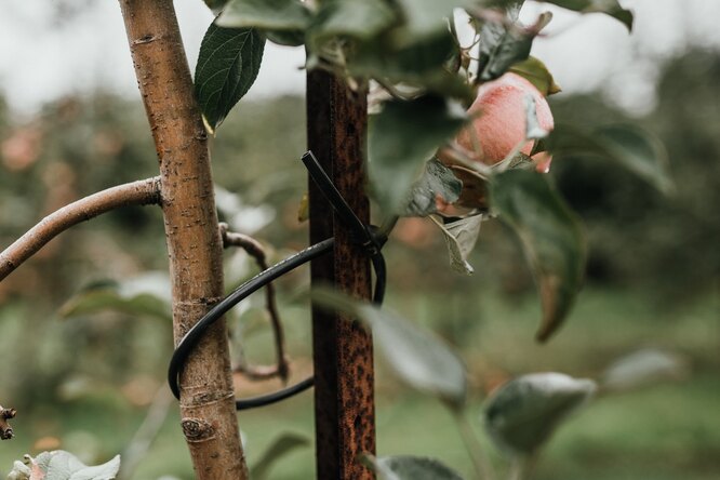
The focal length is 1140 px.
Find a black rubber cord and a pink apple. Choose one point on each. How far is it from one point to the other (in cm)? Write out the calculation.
Black rubber cord: at (280, 270), depth ≈ 72.5 cm
Pink apple: at (504, 120), depth ≈ 73.0 cm
Gap across the image ≈ 17.3 cm
Depth gap = 73.0 - 72.5 = 0.5 cm
Straight-line distance = sqrt(gap across the image^2 + depth gap^2) = sqrt(17.3^2 + 0.5^2) = 17.3 cm
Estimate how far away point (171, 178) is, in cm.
72.4
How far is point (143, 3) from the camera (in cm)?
71.4
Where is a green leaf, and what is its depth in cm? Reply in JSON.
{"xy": [544, 239], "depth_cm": 55.5}
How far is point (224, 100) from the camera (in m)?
0.713
